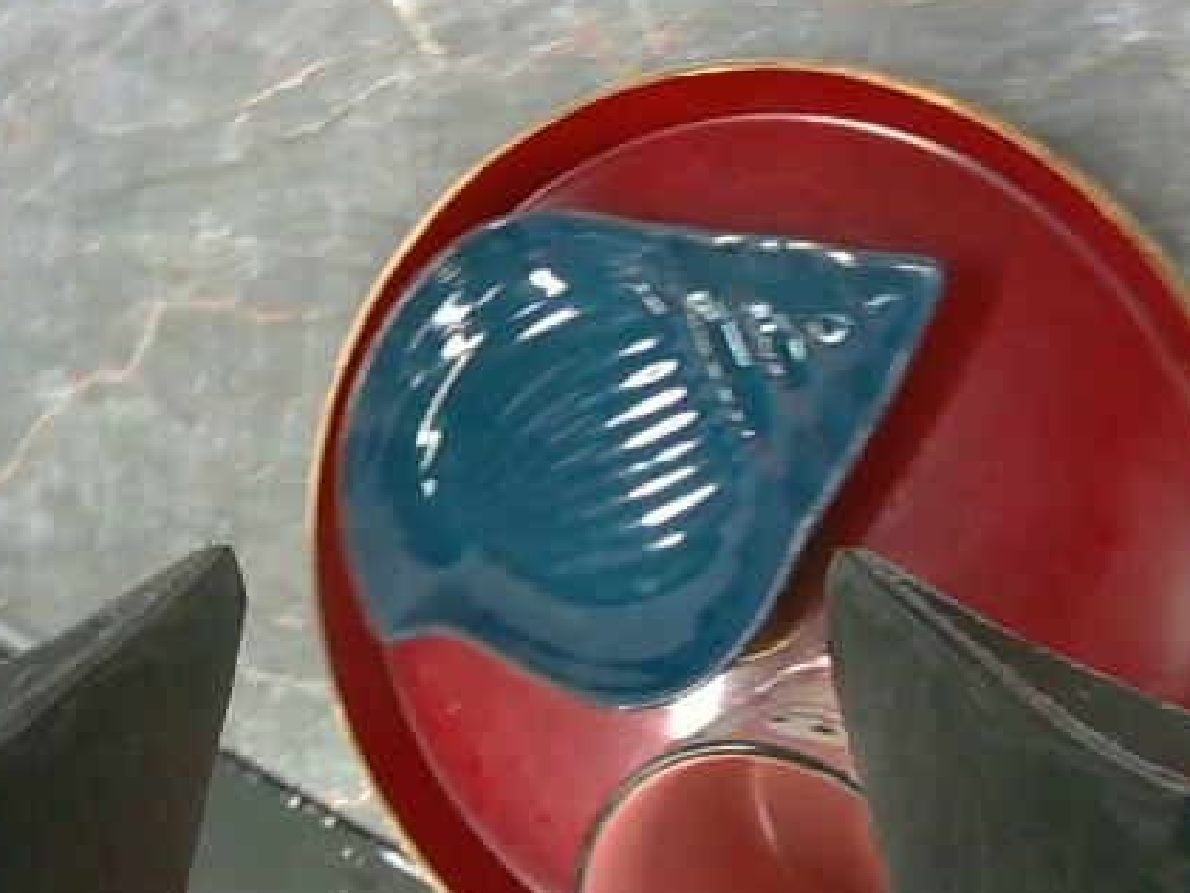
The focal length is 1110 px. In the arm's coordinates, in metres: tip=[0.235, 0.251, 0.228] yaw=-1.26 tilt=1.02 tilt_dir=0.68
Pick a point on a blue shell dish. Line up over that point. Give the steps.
Blue shell dish: pixel (623, 445)
Going straight down, the gripper lands at: (894, 518)
Error right in the image ≈ -0.078 m
Error up in the image ≈ 0.023 m
Image right, in the arm's axes = (cos(yaw), sin(yaw)) = (cos(-1.26), sin(-1.26)) = (0.306, -0.952)
Image up, in the arm's axes = (-sin(yaw), cos(yaw)) = (0.952, 0.306)
Move = error right · image right + error up · image up = -0.078 · (0.306, -0.952) + 0.023 · (0.952, 0.306) = (-0.002, 0.081) m
Goal = tip + move = (0.235, 0.251) + (-0.002, 0.081) = (0.233, 0.332) m
Length of the move = √((-0.002)² + 0.081²) = 0.081 m
Lined up before moving (within 0.02 m)? 0.081 ≥ 0.02, so no
